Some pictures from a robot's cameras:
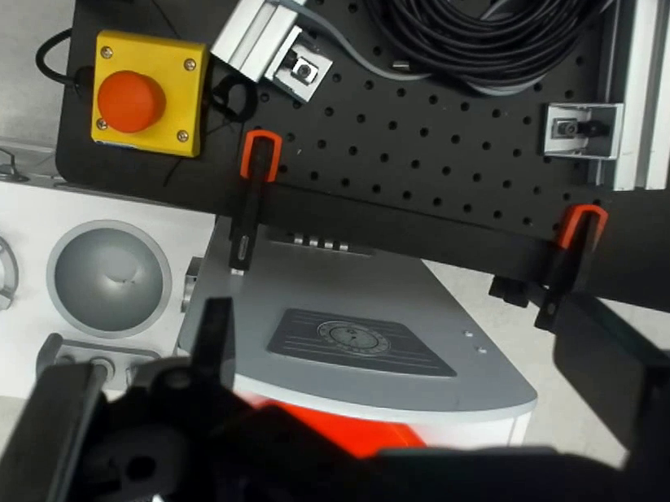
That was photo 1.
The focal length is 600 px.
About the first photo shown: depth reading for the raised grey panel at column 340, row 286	0.570 m.
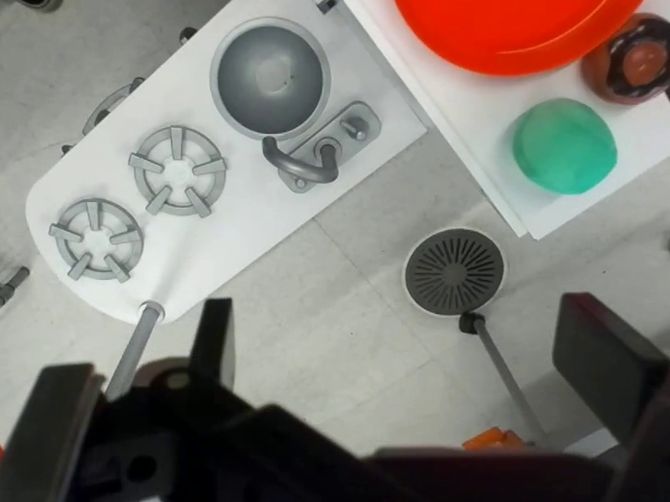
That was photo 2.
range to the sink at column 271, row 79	0.823 m.
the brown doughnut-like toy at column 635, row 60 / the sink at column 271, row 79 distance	0.510 m.
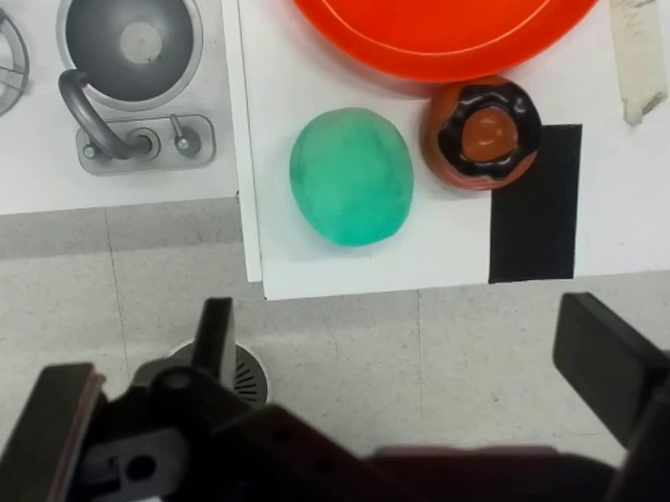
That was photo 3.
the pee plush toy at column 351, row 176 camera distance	0.280 m.
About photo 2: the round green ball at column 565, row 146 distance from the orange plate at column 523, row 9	0.099 m.
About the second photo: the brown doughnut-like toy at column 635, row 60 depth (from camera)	0.417 m.
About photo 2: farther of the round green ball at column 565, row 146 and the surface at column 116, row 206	The surface at column 116, row 206.
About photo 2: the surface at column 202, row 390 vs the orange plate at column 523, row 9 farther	The orange plate at column 523, row 9.
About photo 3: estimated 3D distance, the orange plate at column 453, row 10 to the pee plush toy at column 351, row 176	0.110 m.
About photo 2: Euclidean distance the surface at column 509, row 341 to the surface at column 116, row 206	1.032 m.
